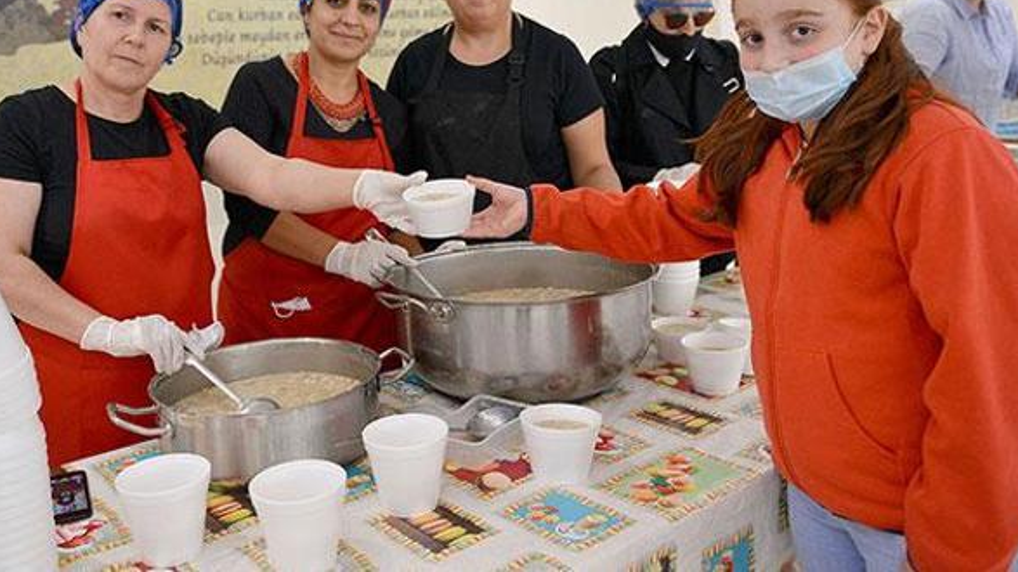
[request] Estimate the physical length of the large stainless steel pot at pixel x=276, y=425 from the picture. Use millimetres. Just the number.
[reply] 407
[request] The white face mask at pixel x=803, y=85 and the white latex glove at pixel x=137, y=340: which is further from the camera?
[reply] white latex glove
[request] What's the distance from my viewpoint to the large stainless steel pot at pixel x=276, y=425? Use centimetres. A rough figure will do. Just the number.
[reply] 159
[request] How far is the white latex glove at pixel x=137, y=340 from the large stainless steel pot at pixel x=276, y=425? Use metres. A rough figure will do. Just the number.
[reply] 0.34
